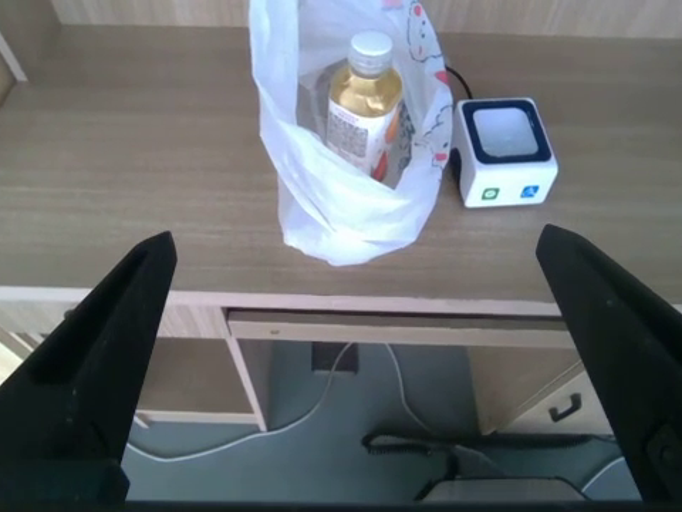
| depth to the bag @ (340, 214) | 411 millimetres |
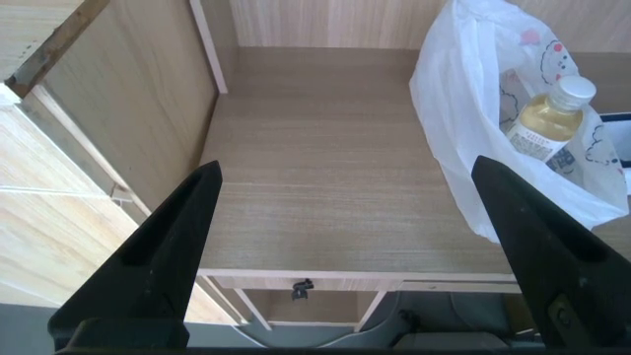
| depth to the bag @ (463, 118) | 404 millimetres |
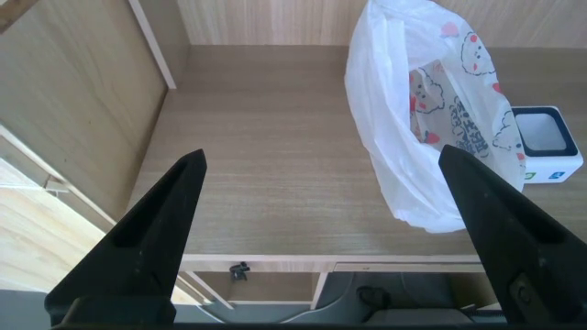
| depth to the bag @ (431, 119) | 546 millimetres |
